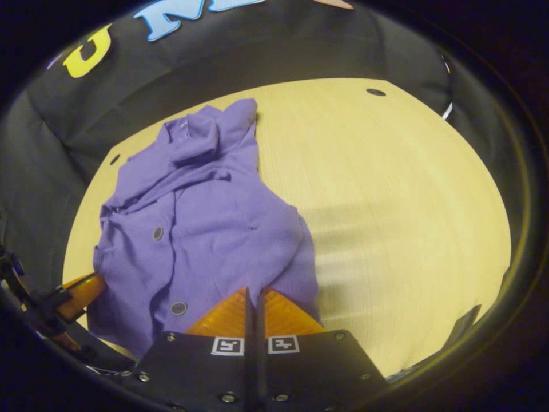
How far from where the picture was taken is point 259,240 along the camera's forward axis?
0.185 m

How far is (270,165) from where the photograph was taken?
266 mm

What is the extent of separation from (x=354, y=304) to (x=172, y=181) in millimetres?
311

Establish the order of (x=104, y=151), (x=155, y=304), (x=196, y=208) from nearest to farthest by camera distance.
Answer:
(x=155, y=304)
(x=196, y=208)
(x=104, y=151)

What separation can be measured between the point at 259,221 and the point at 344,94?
41.9 cm

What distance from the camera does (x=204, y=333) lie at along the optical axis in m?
0.071

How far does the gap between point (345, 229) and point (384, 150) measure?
0.550 ft

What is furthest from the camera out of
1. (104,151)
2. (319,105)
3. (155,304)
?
(104,151)

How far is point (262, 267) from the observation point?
0.523ft

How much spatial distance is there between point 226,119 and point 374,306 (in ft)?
1.210

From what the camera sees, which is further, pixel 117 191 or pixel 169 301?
pixel 117 191

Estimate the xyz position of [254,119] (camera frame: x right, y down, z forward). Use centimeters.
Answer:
(-3.4, -18.4, 31.1)

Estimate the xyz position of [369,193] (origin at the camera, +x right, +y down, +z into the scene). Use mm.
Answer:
(120, -19, 211)

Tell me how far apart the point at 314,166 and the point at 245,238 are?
146mm

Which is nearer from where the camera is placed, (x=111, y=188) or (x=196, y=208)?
(x=196, y=208)

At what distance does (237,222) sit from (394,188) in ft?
0.687

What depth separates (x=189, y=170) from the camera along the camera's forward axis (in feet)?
0.845

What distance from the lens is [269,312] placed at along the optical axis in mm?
100

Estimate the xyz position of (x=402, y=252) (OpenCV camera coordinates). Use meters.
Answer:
(0.145, 0.056, 0.164)

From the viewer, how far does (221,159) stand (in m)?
0.259

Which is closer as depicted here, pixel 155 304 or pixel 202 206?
pixel 155 304

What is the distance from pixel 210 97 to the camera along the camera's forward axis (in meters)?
0.473

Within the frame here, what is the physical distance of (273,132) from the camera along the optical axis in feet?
1.015
